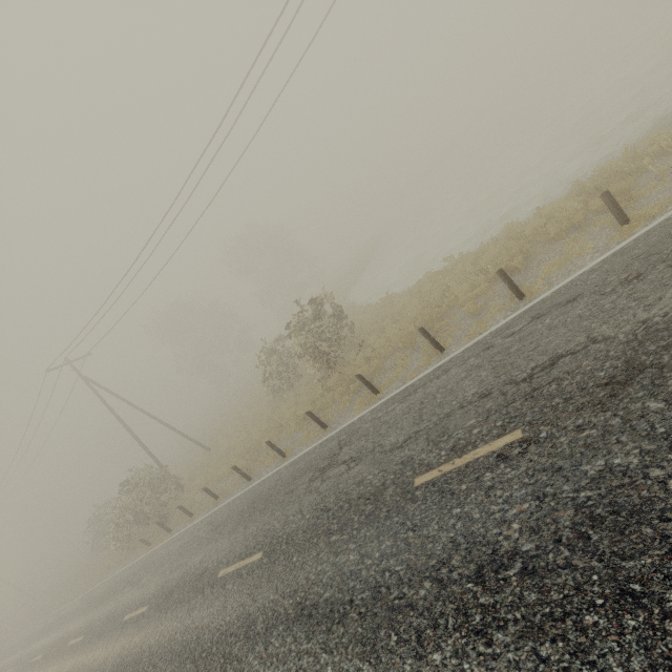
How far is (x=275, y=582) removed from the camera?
7637 mm

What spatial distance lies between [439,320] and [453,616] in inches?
344

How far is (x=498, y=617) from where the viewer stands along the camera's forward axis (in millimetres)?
3965

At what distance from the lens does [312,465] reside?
34.8 ft

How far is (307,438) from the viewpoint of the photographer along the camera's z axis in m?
13.2

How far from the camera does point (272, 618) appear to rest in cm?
687

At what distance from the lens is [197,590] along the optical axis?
404 inches

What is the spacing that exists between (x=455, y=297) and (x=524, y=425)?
7.11 metres

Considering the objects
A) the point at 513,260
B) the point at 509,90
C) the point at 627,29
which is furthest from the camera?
the point at 509,90

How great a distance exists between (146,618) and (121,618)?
3.30 metres

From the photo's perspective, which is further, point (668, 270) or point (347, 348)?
point (347, 348)

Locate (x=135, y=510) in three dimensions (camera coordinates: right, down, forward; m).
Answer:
(-12.78, 11.17, 21.47)

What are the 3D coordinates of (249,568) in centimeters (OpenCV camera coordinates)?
(-230, 616, 891)

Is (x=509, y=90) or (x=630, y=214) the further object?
(x=509, y=90)

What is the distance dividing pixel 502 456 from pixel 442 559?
5.97ft

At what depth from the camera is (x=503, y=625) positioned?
388 centimetres

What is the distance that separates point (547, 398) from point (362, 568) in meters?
4.37

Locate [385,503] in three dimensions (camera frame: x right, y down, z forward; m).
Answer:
(1.00, 3.35, 6.72)

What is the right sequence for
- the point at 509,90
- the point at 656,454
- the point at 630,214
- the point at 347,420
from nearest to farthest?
the point at 656,454 < the point at 630,214 < the point at 347,420 < the point at 509,90

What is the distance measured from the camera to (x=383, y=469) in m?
7.57

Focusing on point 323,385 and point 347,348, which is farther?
point 347,348
